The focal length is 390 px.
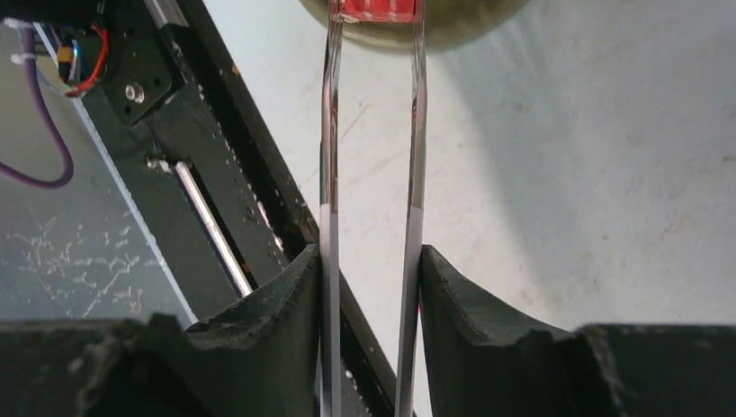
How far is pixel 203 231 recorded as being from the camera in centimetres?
30.8

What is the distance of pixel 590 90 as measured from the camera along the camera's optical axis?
18.9 centimetres

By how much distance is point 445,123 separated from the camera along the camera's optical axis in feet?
0.723

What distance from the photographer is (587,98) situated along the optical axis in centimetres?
19.0

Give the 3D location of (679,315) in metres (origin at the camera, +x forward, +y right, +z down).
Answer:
(0.198, 0.163, 0.056)

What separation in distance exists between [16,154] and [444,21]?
424mm

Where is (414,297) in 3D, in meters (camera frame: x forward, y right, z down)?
(0.126, 0.015, 0.029)

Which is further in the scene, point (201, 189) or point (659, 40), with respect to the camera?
point (201, 189)

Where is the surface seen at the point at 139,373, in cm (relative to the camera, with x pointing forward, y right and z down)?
(3.7, -2.2, 1.6)

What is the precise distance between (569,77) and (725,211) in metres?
0.097

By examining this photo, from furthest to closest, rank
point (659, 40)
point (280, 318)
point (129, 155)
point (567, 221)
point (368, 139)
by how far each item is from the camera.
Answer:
1. point (129, 155)
2. point (368, 139)
3. point (567, 221)
4. point (659, 40)
5. point (280, 318)

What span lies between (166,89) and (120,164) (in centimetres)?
9.1

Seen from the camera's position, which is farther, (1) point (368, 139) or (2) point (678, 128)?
(1) point (368, 139)

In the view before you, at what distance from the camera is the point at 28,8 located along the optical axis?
0.784 feet

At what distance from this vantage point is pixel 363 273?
0.874 ft

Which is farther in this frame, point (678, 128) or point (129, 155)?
point (129, 155)

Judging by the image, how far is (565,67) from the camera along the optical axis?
19.1 centimetres

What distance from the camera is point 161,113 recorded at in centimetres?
29.6

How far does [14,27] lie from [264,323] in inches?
16.45

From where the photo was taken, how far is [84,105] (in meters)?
0.324

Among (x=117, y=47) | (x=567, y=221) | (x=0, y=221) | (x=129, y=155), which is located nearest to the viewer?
(x=567, y=221)

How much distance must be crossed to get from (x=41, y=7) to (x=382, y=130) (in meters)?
0.231

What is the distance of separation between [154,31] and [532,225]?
0.285 meters
